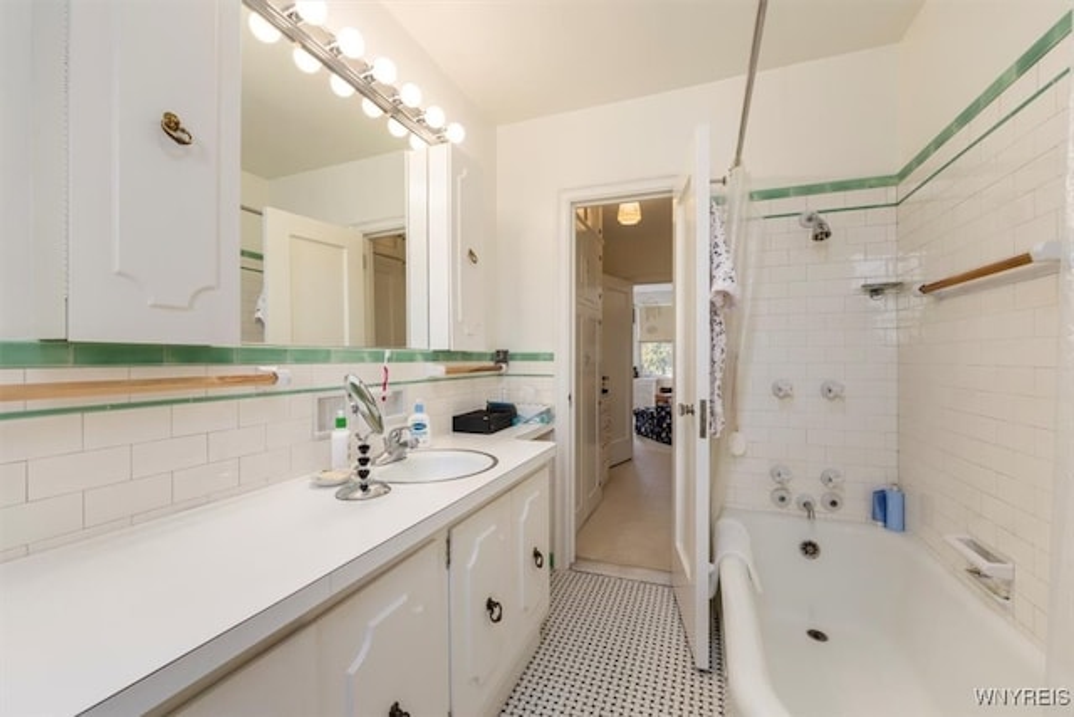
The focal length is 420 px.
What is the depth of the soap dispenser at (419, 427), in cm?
150.8
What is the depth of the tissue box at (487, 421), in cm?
187.0
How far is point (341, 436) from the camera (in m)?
1.21
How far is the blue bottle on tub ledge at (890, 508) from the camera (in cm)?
169.3
